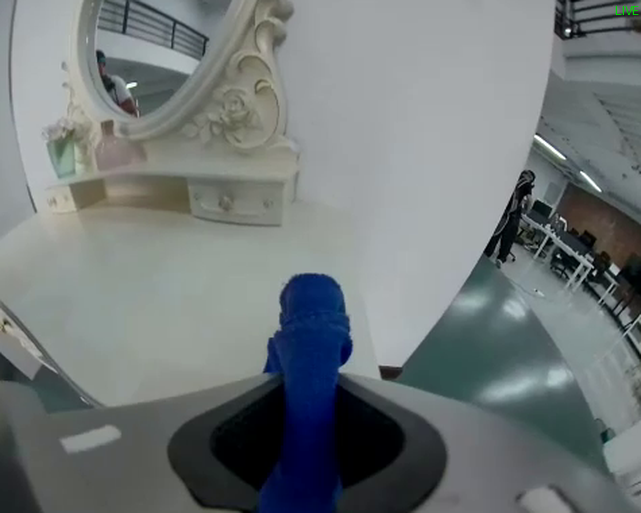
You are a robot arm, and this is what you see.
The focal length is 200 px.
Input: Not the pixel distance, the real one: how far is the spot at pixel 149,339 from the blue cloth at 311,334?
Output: 0.17 metres
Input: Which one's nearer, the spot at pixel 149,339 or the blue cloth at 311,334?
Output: the blue cloth at 311,334
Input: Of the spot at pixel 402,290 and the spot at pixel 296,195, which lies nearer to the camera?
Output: the spot at pixel 296,195
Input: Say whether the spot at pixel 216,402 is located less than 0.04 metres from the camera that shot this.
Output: nope
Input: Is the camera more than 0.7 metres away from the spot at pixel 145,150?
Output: nope
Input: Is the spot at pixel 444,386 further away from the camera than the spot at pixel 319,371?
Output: yep
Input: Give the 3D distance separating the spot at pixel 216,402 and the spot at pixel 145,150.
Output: 0.57 metres
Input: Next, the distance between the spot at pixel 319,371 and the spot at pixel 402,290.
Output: 0.56 metres
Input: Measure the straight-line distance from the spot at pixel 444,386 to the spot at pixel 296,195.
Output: 1.26 metres
